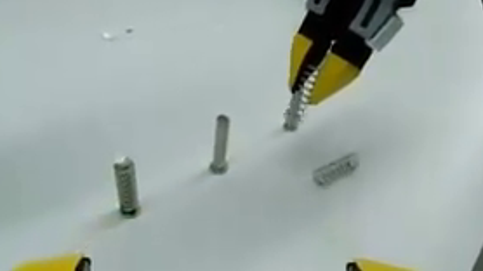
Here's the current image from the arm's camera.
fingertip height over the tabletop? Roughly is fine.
13 cm

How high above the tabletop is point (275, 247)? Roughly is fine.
0 cm

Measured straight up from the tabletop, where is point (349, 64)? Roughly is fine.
13 cm

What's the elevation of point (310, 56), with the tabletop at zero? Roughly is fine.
12 cm

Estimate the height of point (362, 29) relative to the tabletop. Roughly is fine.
15 cm

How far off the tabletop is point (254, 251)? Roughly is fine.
0 cm

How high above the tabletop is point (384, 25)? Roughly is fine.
16 cm

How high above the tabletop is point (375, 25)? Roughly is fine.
16 cm

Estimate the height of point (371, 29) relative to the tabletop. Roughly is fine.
15 cm

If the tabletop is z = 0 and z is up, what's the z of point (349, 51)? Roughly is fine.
13 cm

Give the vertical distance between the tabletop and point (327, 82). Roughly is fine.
11 cm

